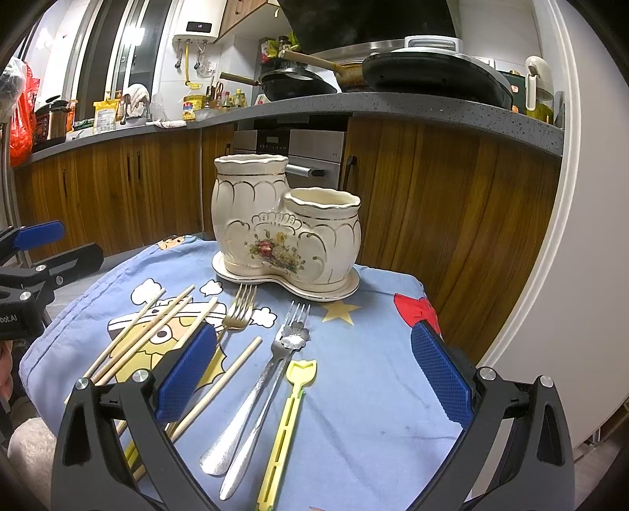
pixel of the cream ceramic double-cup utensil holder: (285, 228)
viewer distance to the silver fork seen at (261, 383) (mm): 174
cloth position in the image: (374, 354)
